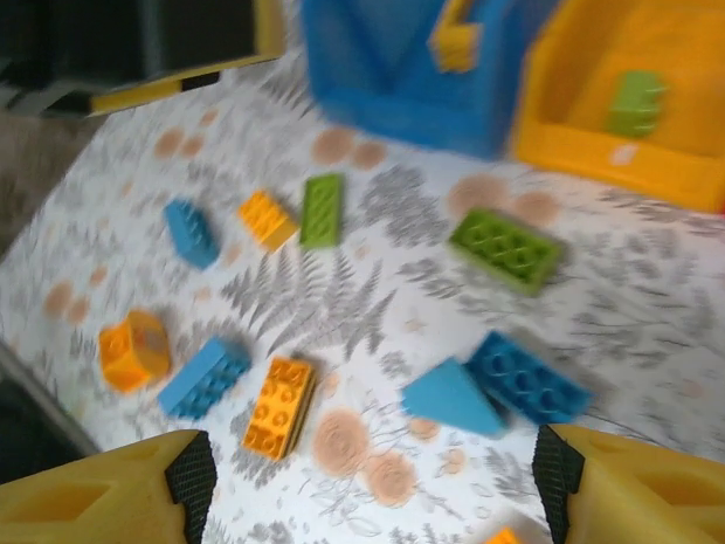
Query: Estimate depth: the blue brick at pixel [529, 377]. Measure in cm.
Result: 25.1 centimeters
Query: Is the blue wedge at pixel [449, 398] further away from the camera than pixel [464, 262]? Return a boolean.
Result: false
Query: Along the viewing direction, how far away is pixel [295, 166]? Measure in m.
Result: 0.417 meters
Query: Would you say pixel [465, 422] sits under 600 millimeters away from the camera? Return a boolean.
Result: true
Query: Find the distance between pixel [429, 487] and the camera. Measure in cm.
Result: 26.7 centimeters
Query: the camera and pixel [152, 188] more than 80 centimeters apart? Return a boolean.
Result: false
